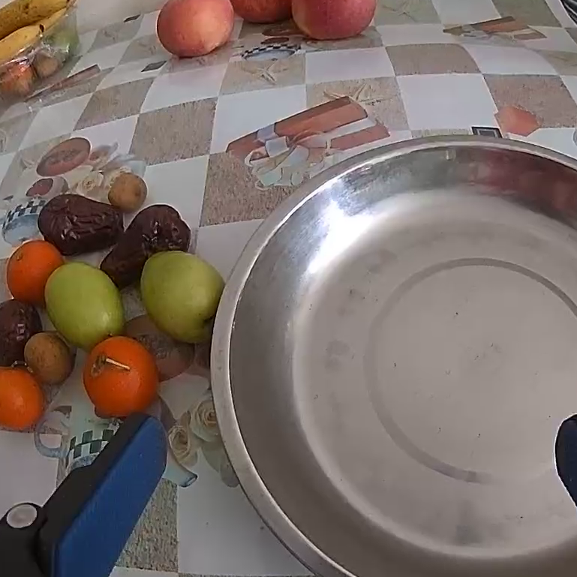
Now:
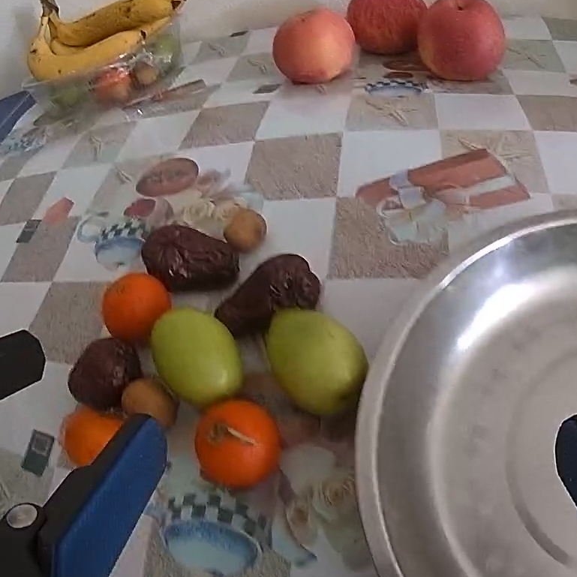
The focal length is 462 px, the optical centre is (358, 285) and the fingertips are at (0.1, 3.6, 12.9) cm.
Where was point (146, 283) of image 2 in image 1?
[41, 248]
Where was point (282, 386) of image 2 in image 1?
[154, 321]
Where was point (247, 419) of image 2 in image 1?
[123, 351]
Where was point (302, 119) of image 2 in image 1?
[182, 89]
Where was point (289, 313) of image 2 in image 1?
[158, 256]
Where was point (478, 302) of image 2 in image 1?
[328, 230]
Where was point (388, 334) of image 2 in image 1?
[238, 265]
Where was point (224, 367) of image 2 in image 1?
[105, 310]
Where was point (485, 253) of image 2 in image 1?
[332, 184]
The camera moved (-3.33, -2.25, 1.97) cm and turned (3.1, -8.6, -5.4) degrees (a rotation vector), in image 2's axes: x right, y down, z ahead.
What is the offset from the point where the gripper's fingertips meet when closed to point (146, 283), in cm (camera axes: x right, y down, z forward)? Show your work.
Match in image 1: (41, 248)
Lens distortion: too large to triangulate
Depth ~ 21.9 cm
Right of the camera ~ -10.8 cm
Down from the camera ~ -0.1 cm
Offset = (right, down, depth) - fingertips = (-10.8, -0.1, 21.9) - (0.1, 3.6, 12.9) = (-10.9, -3.7, 9.0) cm
Between the fingers? no
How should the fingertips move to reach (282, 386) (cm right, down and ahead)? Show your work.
Match in image 1: (154, 321)
Lens distortion: noticeable, but triangulation still works here
Corrected for the turn = (154, 321) rotated by (-3.1, 8.6, 5.4) degrees = (228, 328)
Disparity in y = 328 - 386 = -58 px
Pixels from centre = 328 - 285 = 43 px
Depth = (focal length * move down - pixels from centre * move ahead) / disparity = (462 * (-2.25) - 43 * 1.97) / (-58) = (-1039.5 - 84.71) / (-58) = -1124.21 / (-58) = 19.4 cm
Right of the camera = (x - centre x) * depth / focal length = (282 - 358) * 19.4 / 462 = -3.2 cm
Down from the camera = (y - centre y) * depth / focal length = (386 - 285) * 19.4 / 462 = 4.2 cm
Offset = (right, down, depth) - fingertips = (-3.2, 4.2, 19.4) - (0.1, 3.6, 12.9) = (-3.3, 0.6, 6.5) cm
Between the fingers? no
